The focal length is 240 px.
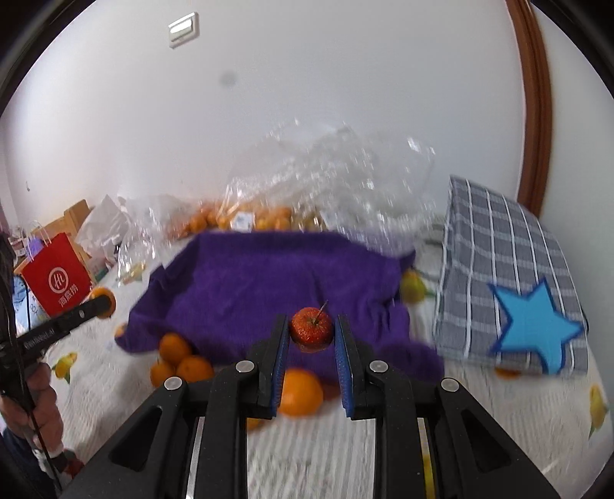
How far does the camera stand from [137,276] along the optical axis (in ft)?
1.204

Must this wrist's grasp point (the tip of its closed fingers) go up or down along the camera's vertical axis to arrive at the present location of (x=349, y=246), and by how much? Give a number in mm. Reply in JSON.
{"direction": "up", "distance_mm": 58}

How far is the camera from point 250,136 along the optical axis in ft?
1.513

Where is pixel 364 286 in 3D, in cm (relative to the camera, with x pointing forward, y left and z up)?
(29.6, -6.7, -3.3)

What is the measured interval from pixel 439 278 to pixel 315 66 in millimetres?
450

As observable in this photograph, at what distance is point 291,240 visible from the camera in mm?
367

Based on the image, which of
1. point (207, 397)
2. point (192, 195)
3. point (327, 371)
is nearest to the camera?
point (207, 397)

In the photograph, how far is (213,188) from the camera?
1.790ft

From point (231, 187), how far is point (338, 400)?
447mm

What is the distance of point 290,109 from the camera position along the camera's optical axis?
416 mm

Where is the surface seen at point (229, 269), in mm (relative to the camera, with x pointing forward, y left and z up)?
(355, 130, -13)

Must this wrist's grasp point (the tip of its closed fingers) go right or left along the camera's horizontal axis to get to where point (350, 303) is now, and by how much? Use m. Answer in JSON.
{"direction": "right", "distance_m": 0.045}

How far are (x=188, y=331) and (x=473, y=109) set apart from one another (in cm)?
63.0

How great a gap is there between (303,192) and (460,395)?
0.423 metres

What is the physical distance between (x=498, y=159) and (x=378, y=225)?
1.251ft

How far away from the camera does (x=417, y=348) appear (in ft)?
0.577

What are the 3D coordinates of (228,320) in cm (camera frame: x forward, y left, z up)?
(26.7, 10.1, -7.2)

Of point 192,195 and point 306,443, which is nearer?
point 306,443

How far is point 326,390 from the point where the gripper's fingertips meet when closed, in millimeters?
106

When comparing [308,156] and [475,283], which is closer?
[475,283]

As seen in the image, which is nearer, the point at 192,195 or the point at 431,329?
the point at 431,329

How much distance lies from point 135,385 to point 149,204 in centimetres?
33.0

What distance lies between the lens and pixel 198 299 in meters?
0.303

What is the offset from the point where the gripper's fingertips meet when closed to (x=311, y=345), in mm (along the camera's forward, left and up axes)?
(-16, 1, -6)

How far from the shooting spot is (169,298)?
301mm

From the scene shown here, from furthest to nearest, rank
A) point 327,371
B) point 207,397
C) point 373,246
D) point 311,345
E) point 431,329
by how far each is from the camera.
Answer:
point 373,246, point 431,329, point 327,371, point 311,345, point 207,397

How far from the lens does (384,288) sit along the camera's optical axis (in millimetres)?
259
